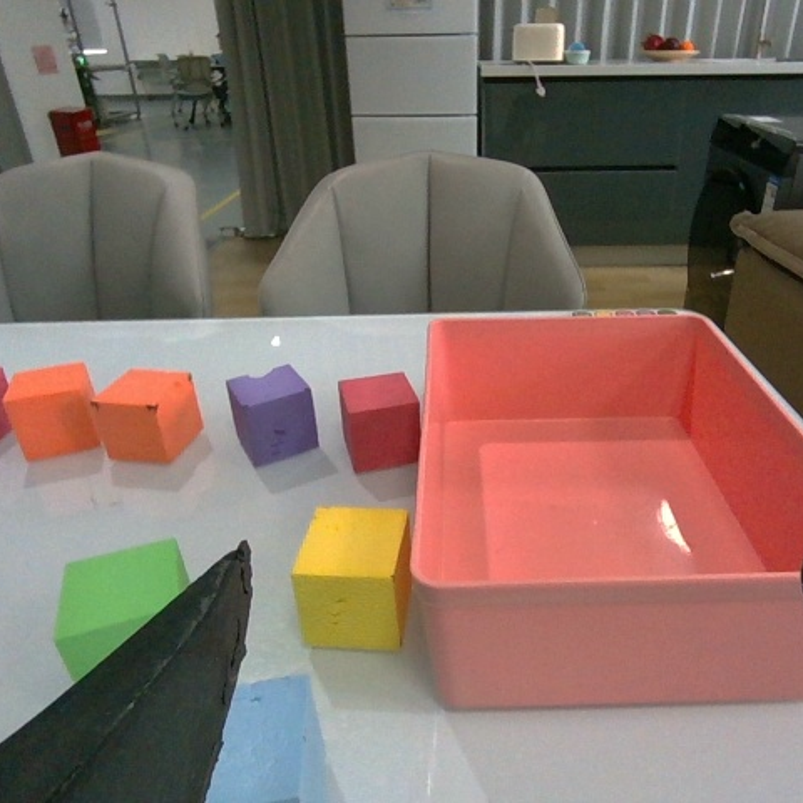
how far left or right do the fingers have to go to be in line with the yellow cube located at (350, 569)
No need to be exact. Spell it out.

six centimetres left

Is the blue block located at (271, 760) left or right of the gripper, and by how much? No need to be exact. Spell it out.

eight centimetres left

Looking through the gripper camera, what's the vertical distance between the gripper's aim line and the yellow cube located at (350, 569)? No need to be exact. Spell it out.

twenty centimetres down

remaining TCP advance to the yellow cube located at (350, 569)? No need to be exact. Spell it out.

twenty-one centimetres

